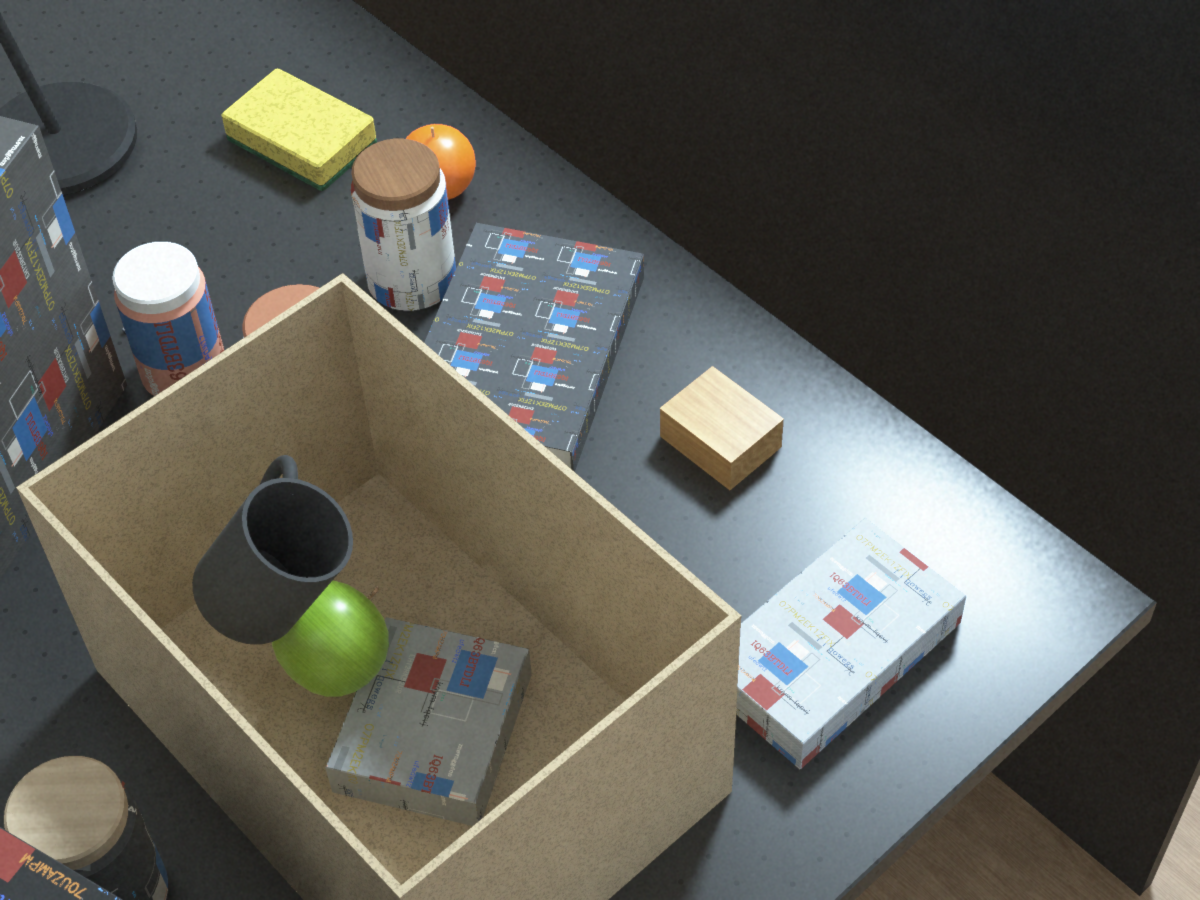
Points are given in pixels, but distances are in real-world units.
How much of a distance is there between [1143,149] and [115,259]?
2.730ft

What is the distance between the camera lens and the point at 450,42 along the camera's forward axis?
220.4 cm

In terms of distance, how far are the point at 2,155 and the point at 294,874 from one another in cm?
51.8

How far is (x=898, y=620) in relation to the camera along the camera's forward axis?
1383 mm

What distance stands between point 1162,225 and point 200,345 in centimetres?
73.8

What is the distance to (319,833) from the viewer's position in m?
1.137

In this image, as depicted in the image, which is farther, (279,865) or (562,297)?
(562,297)

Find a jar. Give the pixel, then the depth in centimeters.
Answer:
(403,223), 153.2 centimeters

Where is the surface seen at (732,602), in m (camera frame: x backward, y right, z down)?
(-1.439, 0.096, 0.110)

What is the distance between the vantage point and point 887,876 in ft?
7.048

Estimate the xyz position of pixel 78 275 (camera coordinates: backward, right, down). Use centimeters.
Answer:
(-146.0, -38.3, -12.8)

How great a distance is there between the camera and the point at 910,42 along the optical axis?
1607 mm

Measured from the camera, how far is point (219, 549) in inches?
49.29

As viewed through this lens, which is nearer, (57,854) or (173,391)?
(57,854)

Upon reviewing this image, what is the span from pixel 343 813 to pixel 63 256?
0.449 metres

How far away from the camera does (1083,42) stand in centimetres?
145.8

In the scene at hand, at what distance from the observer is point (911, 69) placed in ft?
5.332

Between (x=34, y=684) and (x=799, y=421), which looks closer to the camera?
(x=34, y=684)

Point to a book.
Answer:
[538,328]
